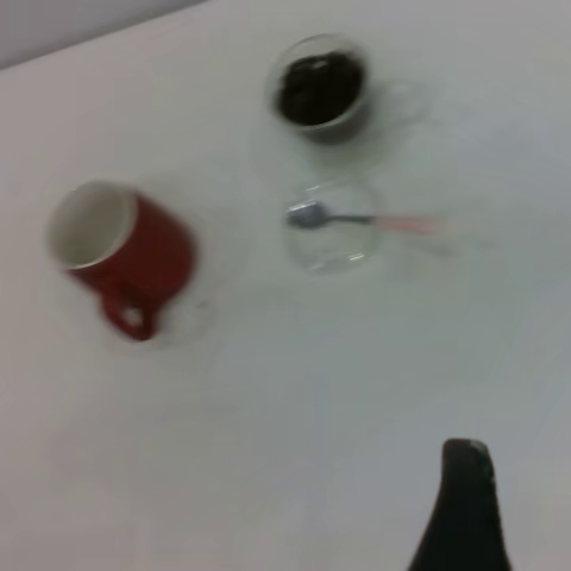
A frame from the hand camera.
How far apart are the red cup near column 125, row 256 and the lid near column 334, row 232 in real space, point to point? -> 160 millimetres
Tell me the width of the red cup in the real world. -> 112 millimetres
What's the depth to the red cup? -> 544 millimetres
